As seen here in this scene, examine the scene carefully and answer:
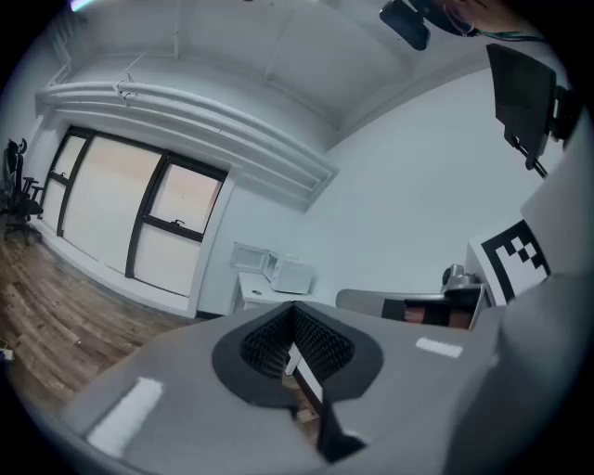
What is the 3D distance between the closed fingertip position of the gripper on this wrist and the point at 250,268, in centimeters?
127.4

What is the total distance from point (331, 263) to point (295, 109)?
2.076 metres

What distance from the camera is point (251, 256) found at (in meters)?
1.281

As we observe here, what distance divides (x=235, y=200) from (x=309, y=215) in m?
0.874

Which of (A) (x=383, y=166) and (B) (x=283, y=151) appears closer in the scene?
(A) (x=383, y=166)

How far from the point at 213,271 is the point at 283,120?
2.019 metres

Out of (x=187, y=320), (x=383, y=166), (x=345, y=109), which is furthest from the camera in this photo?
(x=345, y=109)

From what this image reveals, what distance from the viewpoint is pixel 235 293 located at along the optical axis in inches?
57.78

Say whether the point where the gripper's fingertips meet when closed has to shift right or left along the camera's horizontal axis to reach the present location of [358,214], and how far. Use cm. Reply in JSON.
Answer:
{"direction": "right", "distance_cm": 47.0}

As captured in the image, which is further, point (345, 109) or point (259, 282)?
point (345, 109)

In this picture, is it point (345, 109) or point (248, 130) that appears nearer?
point (248, 130)

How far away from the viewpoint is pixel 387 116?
3.054ft

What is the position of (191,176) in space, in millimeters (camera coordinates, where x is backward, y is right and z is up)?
(-1447, -1292, 729)

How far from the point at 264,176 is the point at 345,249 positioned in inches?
49.08

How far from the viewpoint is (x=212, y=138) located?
50.33 inches

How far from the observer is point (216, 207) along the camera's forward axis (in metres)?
1.342

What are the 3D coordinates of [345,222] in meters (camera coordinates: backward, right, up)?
(-1.102, 0.409, 0.105)

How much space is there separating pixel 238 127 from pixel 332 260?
4.903 ft

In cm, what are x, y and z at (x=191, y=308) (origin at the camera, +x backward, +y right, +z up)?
(-122.7, -113.1, -80.4)

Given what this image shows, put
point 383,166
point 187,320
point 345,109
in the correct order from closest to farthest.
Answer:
point 383,166
point 187,320
point 345,109

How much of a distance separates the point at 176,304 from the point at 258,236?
4.108 feet

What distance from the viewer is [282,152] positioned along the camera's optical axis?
1350 mm

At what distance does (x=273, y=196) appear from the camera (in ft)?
5.425

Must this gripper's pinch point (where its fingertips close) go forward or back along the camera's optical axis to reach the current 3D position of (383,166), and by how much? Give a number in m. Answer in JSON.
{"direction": "forward", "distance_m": 0.782}

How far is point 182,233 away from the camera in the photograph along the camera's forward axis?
1421 millimetres

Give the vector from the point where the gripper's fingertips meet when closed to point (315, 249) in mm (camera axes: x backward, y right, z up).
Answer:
(-1248, 185, -84)

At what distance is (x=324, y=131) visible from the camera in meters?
1.799
